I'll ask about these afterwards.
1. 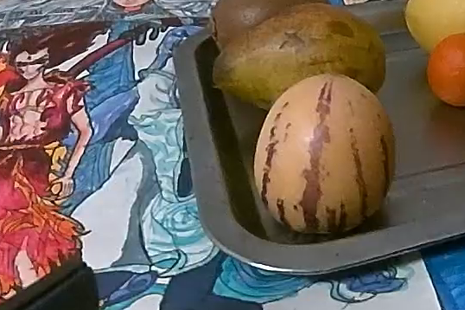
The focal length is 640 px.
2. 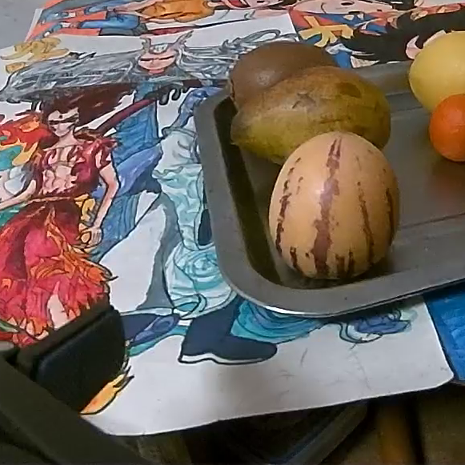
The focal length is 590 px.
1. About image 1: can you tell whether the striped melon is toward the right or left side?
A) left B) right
B
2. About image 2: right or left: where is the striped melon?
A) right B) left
A
